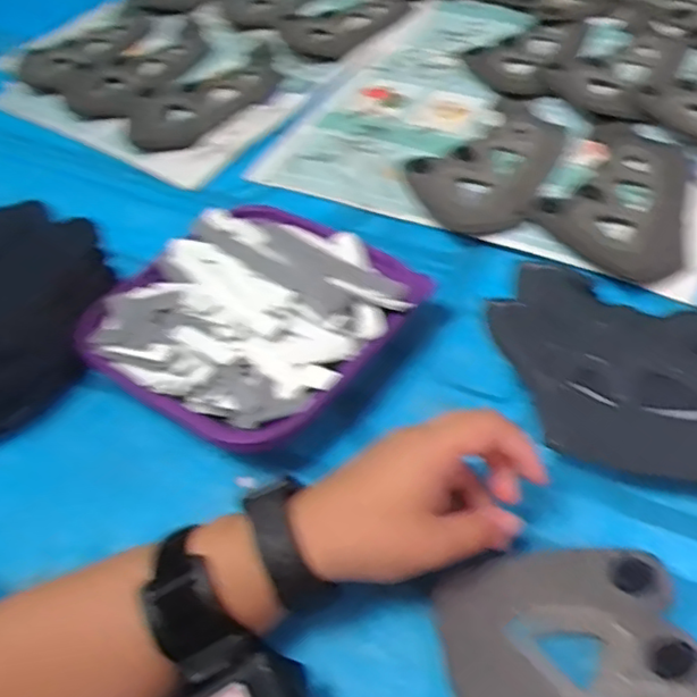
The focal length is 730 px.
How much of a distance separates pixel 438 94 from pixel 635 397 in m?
0.411

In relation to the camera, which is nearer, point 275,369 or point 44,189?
point 275,369

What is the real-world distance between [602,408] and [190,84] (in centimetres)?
54.7

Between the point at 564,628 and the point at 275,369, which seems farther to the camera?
the point at 275,369

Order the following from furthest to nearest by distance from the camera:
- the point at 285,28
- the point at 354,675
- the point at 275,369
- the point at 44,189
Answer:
the point at 285,28 > the point at 44,189 > the point at 275,369 > the point at 354,675

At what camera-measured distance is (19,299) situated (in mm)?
491

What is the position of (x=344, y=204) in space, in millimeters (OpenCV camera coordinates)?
(-3, -121, 616)

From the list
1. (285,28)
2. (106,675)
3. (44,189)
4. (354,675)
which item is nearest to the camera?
(106,675)

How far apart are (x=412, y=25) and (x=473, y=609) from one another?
69.6 centimetres

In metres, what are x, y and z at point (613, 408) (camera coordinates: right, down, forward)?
(0.150, 0.034, 0.413)

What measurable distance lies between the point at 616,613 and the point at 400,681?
112 mm

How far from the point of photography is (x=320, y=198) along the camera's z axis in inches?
24.63

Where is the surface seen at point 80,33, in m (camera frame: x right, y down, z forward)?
(-0.290, -0.340, 0.788)

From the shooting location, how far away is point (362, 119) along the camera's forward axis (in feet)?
2.346

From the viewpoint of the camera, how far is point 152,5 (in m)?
0.868

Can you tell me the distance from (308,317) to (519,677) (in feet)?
0.799

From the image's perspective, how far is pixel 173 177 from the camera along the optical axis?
2.265 feet

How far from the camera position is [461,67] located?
770mm

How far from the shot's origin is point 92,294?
0.497 meters

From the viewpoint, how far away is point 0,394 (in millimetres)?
462

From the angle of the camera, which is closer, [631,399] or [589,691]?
[589,691]

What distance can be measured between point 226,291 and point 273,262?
37 mm

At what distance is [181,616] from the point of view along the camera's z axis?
327 mm
